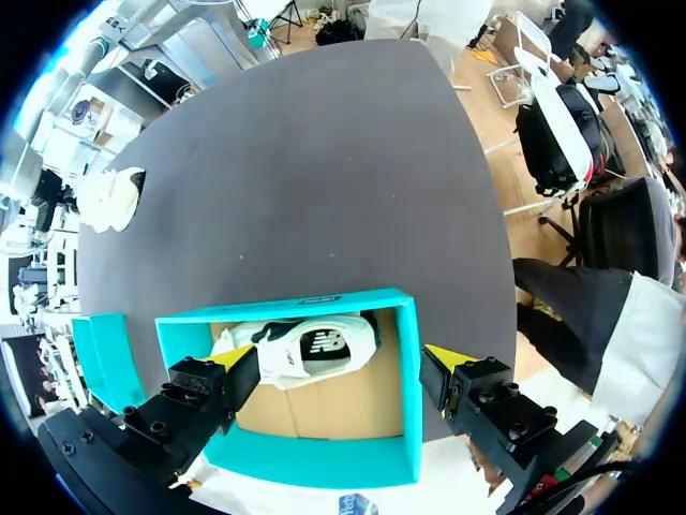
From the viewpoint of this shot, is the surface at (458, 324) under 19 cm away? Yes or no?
No
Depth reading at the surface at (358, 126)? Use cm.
38.0 cm
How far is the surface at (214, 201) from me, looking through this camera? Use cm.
40.9 cm
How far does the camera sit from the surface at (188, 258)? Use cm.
41.2 cm
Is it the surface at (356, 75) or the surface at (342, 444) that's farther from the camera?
The surface at (356, 75)
